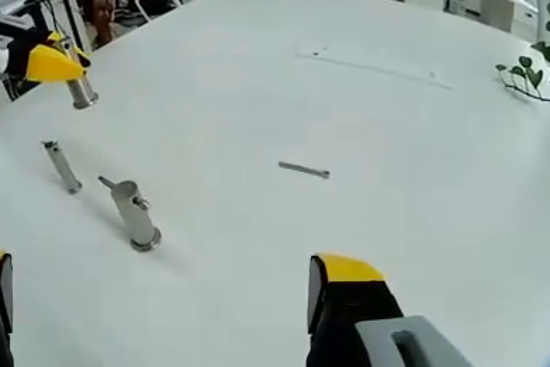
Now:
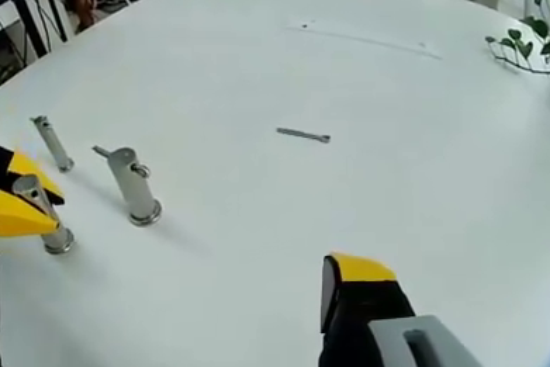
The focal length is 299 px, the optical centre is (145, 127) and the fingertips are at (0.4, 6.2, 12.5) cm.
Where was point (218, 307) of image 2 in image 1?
[207, 331]
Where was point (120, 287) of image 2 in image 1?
[117, 308]
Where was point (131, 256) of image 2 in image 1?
[130, 281]
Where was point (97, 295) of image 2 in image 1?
[96, 314]
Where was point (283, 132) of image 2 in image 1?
[285, 167]
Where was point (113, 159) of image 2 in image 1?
[116, 191]
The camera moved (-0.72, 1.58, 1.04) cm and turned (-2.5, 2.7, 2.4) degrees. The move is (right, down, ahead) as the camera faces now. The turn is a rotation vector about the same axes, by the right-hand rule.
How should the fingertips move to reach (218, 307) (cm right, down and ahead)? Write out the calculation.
Same point in image 1: (207, 331)
Lens distortion: too large to triangulate
Estimated depth ≈ 15.7 cm
Right of the camera ≈ 4.5 cm
Down from the camera ≈ 11.2 cm
Offset = (right, down, depth) − fingertips = (4.5, 11.2, 15.7) − (0.4, 6.2, 12.5) = (4.1, 5.0, 3.2) cm
Between the fingers? no
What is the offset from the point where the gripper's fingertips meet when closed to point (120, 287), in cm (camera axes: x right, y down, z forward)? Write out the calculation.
Same point in image 1: (117, 308)
Lens distortion: too large to triangulate
Estimated depth ≈ 18.5 cm
Right of the camera ≈ -1.8 cm
Down from the camera ≈ 11.1 cm
Offset = (right, down, depth) − fingertips = (-1.8, 11.1, 18.5) − (0.4, 6.2, 12.5) = (-2.2, 4.9, 6.0) cm
Between the fingers? no
